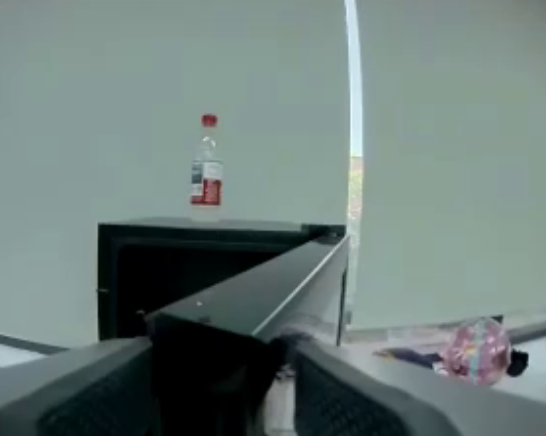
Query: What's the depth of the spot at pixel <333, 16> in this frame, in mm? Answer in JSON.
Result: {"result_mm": 1058}
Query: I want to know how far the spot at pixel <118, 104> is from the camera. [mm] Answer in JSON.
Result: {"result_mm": 947}
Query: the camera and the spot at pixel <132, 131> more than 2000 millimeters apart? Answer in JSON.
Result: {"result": false}
